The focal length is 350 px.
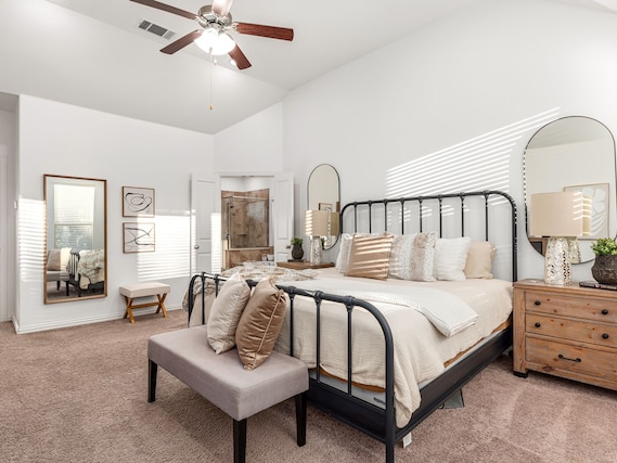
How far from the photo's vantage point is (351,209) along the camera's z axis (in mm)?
4426

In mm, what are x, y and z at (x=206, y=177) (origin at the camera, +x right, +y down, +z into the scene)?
(-1591, -844, 5404)

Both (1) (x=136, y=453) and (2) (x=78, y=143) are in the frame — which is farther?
(2) (x=78, y=143)

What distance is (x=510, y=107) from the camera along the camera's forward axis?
3.19 m

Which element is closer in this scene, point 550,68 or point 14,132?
point 550,68

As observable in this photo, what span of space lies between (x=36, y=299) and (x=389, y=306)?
4.32 m

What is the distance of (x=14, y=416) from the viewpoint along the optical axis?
2150mm

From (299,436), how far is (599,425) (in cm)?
174

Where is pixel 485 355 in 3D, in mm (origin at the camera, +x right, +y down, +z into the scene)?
(1241, 870, 2493)

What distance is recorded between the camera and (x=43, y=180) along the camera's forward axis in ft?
13.6

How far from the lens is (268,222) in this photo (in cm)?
816

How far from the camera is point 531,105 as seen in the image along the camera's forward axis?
10.1 feet

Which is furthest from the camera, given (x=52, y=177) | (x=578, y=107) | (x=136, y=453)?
(x=52, y=177)

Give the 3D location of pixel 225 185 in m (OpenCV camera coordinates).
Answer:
(-1.96, -1.06, 8.12)

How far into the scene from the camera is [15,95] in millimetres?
3965

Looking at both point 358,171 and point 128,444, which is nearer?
point 128,444

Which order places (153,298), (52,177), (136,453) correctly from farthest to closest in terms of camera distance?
(153,298) > (52,177) > (136,453)

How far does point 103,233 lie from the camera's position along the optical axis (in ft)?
15.0

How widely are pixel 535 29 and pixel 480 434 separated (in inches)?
126

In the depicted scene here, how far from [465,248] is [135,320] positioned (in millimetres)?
4129

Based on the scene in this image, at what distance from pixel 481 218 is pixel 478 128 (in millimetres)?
856

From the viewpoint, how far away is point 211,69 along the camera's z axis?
14.9 ft

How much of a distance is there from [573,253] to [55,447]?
3720 millimetres
